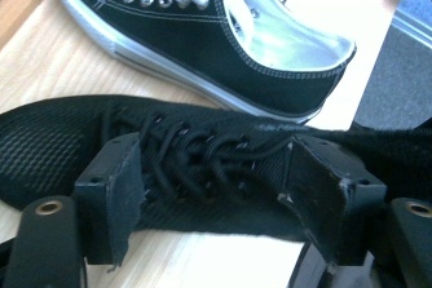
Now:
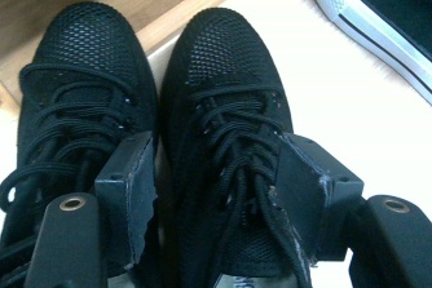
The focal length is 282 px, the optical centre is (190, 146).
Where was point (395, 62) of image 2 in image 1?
[191, 88]
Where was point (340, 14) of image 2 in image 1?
[117, 52]
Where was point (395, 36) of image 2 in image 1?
[173, 66]
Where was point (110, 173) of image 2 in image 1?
on the gripper
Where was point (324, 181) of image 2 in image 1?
on the gripper
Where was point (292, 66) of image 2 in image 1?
hidden
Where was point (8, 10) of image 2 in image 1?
out of view
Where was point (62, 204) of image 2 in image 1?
on the gripper
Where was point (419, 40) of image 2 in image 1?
[196, 66]
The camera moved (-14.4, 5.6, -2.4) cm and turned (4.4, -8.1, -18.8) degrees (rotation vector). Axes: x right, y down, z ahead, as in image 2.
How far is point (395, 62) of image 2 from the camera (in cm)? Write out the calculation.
In image 1: (191, 88)
Lens distortion: small
Without the rotation = (191, 88) rotated by (-4.4, 8.1, 18.8) degrees = (245, 119)
Parallax in x = 245 - 395 = -150 px
Pixels from centre = 245 - 190 = 55 px
Depth = (focal length * move right - pixels from centre * move ahead) / parallax = (282 * (-14.4) - 55 * (-2.4)) / (-150) = (-4060.8 - (-132)) / (-150) = -3928.8 / (-150) = 26.2 cm
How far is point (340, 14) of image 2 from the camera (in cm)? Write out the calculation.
In image 1: (117, 52)
Lens distortion: small
Without the rotation = (117, 52) rotated by (-4.4, 8.1, 18.8) degrees = (188, 65)
Parallax in x = 188 - 340 = -152 px
Pixels from centre = 188 - 190 = -2 px
Depth = (focal length * move right - pixels from centre * move ahead) / parallax = (282 * (-14.4) - (-2) * (-2.4)) / (-152) = (-4060.8 - 4.8) / (-152) = -4065.6 / (-152) = 26.7 cm
